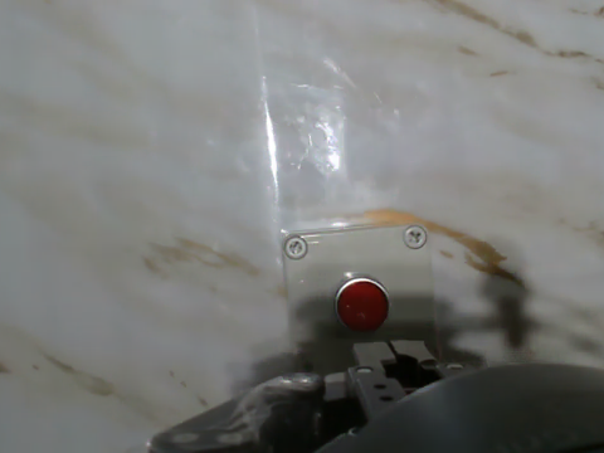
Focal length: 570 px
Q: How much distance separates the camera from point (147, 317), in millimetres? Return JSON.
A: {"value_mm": 368}
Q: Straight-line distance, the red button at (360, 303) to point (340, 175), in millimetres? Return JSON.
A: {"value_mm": 116}
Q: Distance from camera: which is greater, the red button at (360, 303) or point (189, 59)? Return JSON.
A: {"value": "point (189, 59)"}
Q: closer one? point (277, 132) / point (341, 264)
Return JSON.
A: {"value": "point (341, 264)"}
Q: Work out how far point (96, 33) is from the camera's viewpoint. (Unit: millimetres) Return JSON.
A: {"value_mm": 367}
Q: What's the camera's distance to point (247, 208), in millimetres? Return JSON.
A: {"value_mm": 367}
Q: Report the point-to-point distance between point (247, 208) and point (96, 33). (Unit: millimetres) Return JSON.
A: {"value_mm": 149}
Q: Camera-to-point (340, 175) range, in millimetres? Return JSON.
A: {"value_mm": 367}
